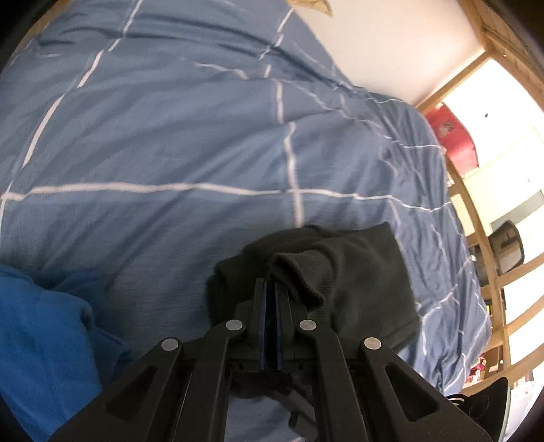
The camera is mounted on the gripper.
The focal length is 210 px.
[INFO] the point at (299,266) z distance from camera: 122 millimeters
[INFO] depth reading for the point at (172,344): 61 millimeters
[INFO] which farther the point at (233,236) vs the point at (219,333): The point at (233,236)
